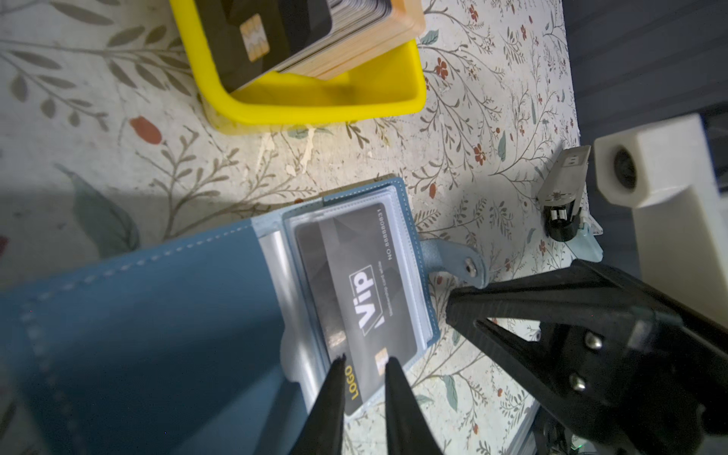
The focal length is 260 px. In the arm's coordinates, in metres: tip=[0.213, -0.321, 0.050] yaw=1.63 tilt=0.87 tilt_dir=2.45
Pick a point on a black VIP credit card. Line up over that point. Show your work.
Black VIP credit card: pixel (355, 284)
Spot straight below the gripper: (338, 359)
Error right in the picture ≈ 0.009 m
Error up in the picture ≈ 0.029 m
Picture right, in the arm's axes = (cos(yaw), sin(yaw)) = (cos(1.63), sin(1.63)) = (-0.059, 0.998)
Picture up, in the arm's axes = (-sin(yaw), cos(yaw)) = (-0.998, -0.059)
Move = error right × picture right + error up × picture up = 0.009 × (-0.059, 0.998) + 0.029 × (-0.998, -0.059) = (-0.029, 0.007) m
Goal = tip + move = (0.213, -0.321) + (-0.029, 0.007) = (0.184, -0.314) m
Length of the move = √((-0.029)² + 0.007²) = 0.030 m
Lined up before the move (within 0.02 m)? 0.030 ≥ 0.02, so no
